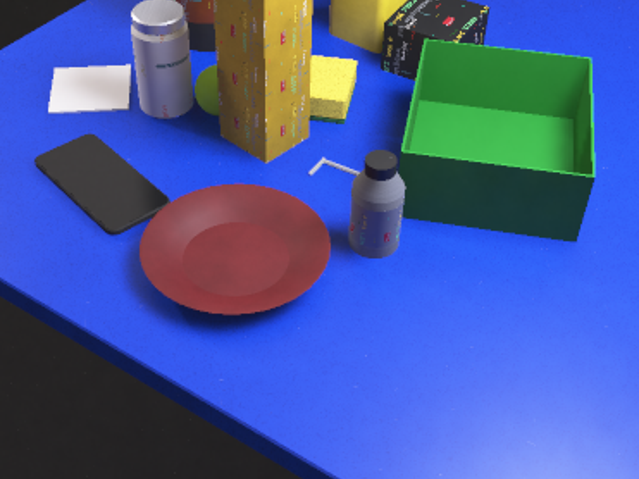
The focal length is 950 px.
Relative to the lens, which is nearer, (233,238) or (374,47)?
(233,238)

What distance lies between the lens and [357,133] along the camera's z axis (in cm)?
108.7

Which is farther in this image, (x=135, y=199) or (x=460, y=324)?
(x=135, y=199)

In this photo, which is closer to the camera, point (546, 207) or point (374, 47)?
point (546, 207)

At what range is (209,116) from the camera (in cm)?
110.5

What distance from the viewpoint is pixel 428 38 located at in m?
1.123

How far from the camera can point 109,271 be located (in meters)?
0.914

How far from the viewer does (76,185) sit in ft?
3.264

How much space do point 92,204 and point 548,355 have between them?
47.4cm

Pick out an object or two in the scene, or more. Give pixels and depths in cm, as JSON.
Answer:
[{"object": "bin", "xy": [372, 4], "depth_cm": 117.3}, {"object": "box", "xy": [264, 52], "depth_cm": 94.7}, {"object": "bottle", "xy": [376, 207], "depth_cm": 89.3}, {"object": "plate", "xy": [235, 248], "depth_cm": 93.6}]

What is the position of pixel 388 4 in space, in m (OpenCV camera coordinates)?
(0.083, -0.286, 1.172)

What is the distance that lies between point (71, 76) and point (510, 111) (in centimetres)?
52.6

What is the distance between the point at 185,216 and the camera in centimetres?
95.5

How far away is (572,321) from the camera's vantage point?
884mm

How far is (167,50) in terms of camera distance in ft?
3.388

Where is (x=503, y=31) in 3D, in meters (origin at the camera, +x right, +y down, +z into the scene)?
(0.239, -0.270, 1.258)

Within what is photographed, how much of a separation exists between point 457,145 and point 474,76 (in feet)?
0.292

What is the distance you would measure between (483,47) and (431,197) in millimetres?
217
